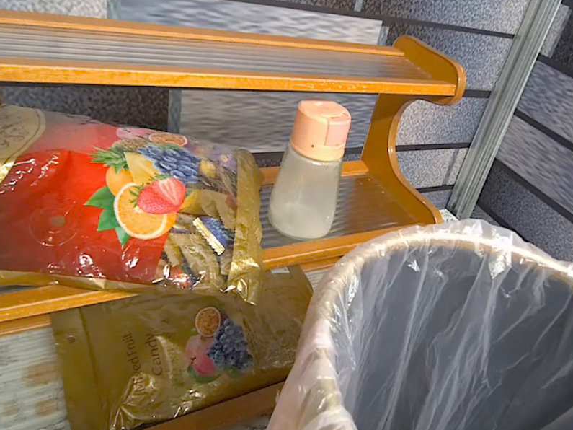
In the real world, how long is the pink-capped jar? ~12.1 cm
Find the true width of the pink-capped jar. ~5.4 cm
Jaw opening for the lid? ~4.7 cm
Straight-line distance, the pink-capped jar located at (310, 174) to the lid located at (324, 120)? ~4.9 cm
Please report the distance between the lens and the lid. ~40.7 cm
